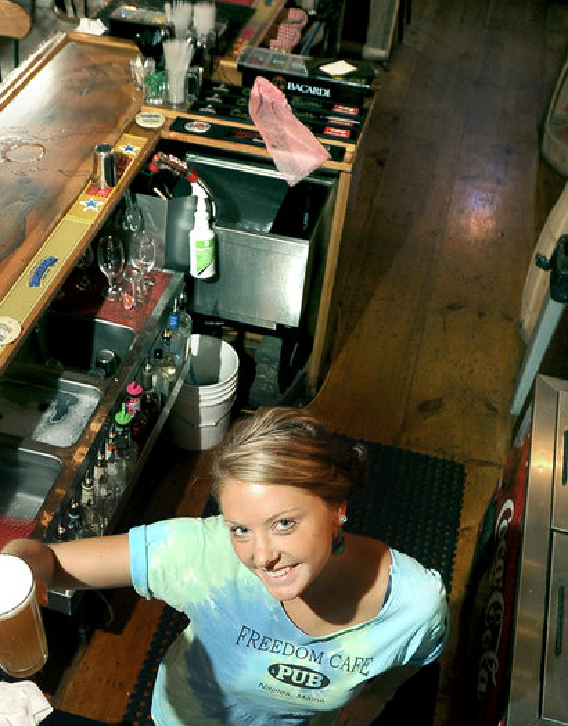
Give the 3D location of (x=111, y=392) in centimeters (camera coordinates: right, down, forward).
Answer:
(-52, 9, 241)

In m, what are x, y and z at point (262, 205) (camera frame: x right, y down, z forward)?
(-0.09, -0.64, 3.29)

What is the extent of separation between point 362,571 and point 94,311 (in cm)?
153

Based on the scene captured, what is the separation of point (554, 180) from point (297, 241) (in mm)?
3080

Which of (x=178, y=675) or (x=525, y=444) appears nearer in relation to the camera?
(x=178, y=675)

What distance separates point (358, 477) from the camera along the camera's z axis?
1.64 m

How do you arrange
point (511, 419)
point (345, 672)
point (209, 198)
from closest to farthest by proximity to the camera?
point (345, 672) → point (209, 198) → point (511, 419)

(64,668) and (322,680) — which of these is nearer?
(322,680)

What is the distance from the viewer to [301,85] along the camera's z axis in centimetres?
332

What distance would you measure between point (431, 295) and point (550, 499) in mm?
2131

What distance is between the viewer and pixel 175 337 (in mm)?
2977

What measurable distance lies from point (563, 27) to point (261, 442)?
699cm

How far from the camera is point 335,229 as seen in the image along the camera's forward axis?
327 centimetres

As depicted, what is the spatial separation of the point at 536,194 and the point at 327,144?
8.80 feet

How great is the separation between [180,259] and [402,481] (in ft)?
4.41

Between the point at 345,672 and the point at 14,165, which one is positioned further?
the point at 14,165

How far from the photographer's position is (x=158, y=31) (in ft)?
11.1

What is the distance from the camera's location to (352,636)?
1700mm

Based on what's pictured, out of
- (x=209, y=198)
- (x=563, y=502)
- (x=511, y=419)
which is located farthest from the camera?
(x=511, y=419)

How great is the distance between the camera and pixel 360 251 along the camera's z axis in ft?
15.7

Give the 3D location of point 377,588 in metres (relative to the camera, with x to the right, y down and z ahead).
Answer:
(0.19, 0.45, 1.70)

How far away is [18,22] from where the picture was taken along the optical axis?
11.7ft

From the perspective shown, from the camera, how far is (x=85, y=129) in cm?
317
